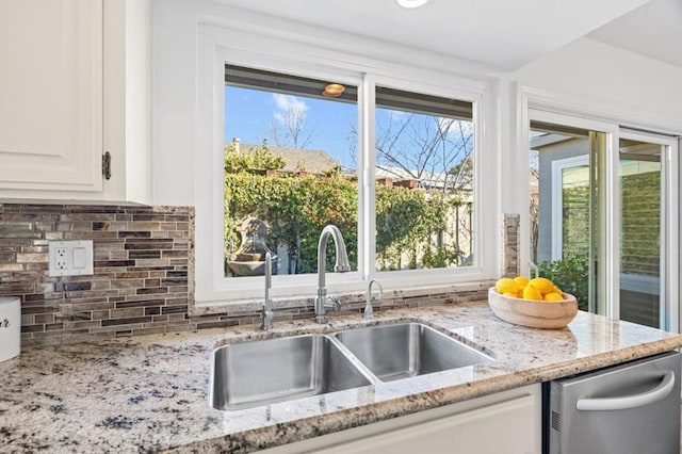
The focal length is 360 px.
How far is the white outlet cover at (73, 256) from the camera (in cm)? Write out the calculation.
Edge pixels: (48, 258), (93, 258)
True size ≈ 14.8 cm
Size in pixels = 93 − 48 = 45 px
Distance = focal length × true size ÷ size in pixels = 360 × 14.8 ÷ 45 = 118.4 cm
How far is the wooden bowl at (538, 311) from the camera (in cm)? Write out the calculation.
Edge pixels: (488, 305), (577, 312)
True size ≈ 32.9 cm
Size in pixels = √((577 − 488)² + (312 − 305)²) = 89 px
Distance = focal length × true size ÷ size in pixels = 360 × 32.9 ÷ 89 = 133.1 cm
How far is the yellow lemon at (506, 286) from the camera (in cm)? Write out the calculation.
Edge pixels: (494, 286), (521, 287)
True size ≈ 10.7 cm
Size in pixels = √((521 − 494)² + (287 − 286)²) = 27 px
Distance = focal length × true size ÷ size in pixels = 360 × 10.7 ÷ 27 = 142.7 cm
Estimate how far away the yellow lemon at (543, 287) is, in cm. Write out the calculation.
Edge pixels: (534, 278), (552, 292)
True size ≈ 9.0 cm
Size in pixels = √((552 − 534)² + (292 − 278)²) = 23 px
Distance = focal length × true size ÷ size in pixels = 360 × 9.0 ÷ 23 = 140.9 cm
